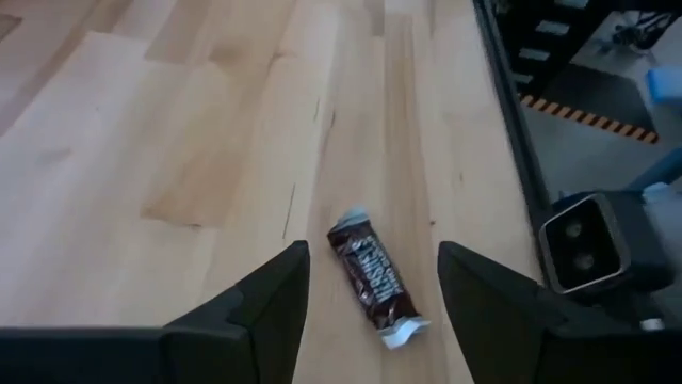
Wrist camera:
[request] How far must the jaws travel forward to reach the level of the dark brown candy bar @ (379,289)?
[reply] 4.8 cm.
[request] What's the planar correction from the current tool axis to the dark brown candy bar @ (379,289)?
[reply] Right: 0.7 cm, down: 4.7 cm.
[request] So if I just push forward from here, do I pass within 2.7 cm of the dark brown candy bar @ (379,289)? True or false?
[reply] False.
